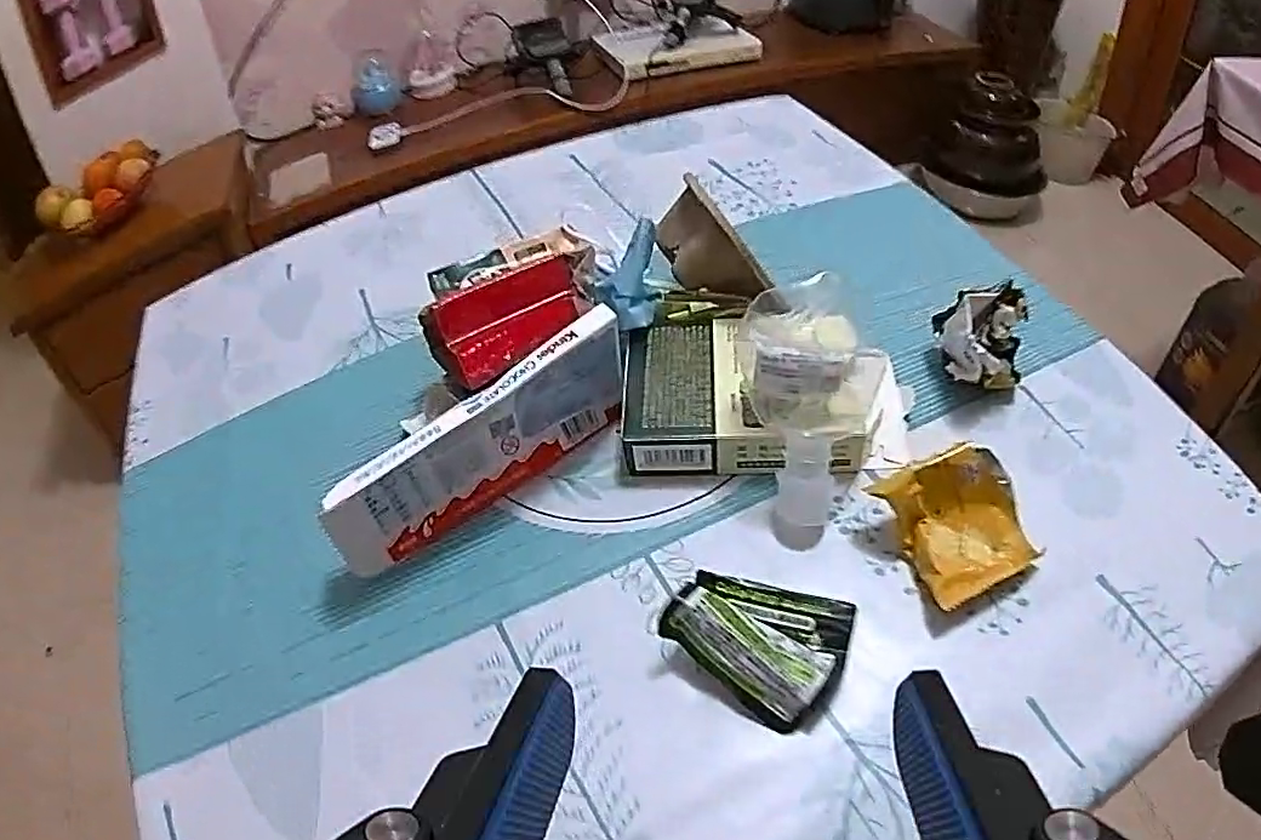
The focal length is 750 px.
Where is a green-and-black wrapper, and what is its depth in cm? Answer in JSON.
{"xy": [764, 645], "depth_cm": 33.0}
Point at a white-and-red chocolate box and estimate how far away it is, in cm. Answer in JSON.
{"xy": [479, 451], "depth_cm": 37.1}
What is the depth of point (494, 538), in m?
0.38
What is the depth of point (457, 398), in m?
0.42
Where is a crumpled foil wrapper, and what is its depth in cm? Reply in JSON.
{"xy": [982, 336], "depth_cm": 42.8}
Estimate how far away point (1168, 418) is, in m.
0.46
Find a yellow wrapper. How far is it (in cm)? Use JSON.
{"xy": [958, 518], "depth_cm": 37.8}
